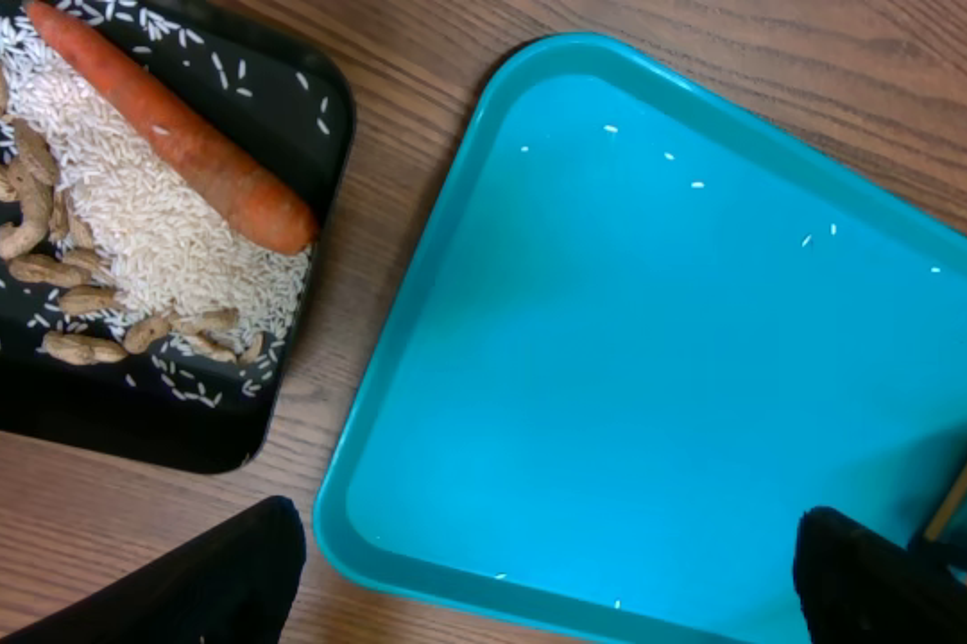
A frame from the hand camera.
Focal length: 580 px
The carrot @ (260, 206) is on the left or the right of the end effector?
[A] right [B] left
B
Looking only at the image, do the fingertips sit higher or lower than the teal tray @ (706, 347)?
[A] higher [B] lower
B
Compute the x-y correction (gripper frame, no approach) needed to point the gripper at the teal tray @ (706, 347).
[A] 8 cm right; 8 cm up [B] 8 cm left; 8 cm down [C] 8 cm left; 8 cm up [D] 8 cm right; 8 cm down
D
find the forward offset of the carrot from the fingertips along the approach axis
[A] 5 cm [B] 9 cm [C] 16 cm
C
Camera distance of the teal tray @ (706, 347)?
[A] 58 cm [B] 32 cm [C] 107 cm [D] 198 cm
B
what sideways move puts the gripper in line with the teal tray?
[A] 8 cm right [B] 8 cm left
A
